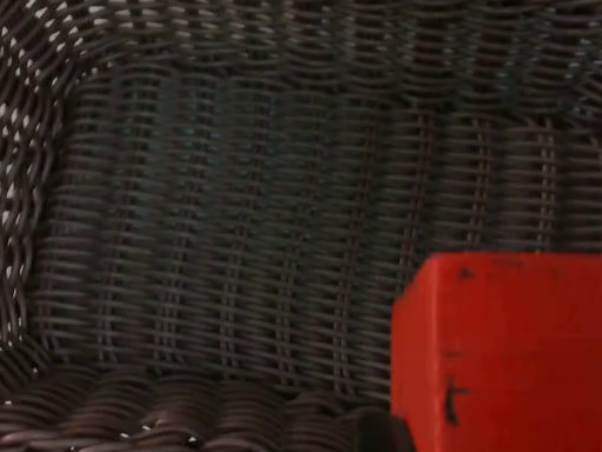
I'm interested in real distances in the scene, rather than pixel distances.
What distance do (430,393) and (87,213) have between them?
220 mm

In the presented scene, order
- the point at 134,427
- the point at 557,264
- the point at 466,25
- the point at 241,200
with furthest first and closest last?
the point at 241,200 → the point at 466,25 → the point at 134,427 → the point at 557,264

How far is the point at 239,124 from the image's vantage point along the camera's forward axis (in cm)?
29.6

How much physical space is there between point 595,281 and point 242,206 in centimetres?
20.6

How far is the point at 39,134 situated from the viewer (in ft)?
0.94

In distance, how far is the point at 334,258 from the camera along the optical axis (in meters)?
0.28

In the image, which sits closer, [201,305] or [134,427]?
[134,427]

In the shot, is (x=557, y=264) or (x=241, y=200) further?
(x=241, y=200)

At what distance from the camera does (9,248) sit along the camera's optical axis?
275mm

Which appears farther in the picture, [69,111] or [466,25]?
[69,111]

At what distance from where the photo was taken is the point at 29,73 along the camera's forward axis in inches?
11.23

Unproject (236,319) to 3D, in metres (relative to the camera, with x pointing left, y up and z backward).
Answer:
(0.025, -0.036, -0.276)

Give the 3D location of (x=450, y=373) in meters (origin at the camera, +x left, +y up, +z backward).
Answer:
(-0.019, -0.018, -0.089)

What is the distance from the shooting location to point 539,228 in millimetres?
285

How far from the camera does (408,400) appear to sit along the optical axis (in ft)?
0.36

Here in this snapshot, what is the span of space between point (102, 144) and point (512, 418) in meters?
0.24

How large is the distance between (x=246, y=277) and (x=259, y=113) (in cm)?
6.8

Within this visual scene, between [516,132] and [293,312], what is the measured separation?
0.12 m

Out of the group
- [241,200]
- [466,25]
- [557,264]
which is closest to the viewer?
[557,264]

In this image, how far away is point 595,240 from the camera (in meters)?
0.28

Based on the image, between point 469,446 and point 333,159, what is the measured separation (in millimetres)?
212

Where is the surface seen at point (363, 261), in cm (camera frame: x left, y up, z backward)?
(-2.5, -1.4, -28.2)

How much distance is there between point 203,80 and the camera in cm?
30.0
